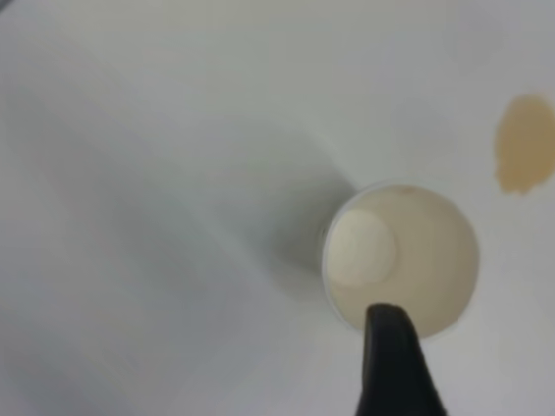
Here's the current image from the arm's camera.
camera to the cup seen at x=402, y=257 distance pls 44 centimeters
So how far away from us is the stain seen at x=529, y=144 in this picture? 47 centimeters
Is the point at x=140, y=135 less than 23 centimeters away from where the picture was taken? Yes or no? no
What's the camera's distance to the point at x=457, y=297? 35 centimeters
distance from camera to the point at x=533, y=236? 47 centimeters
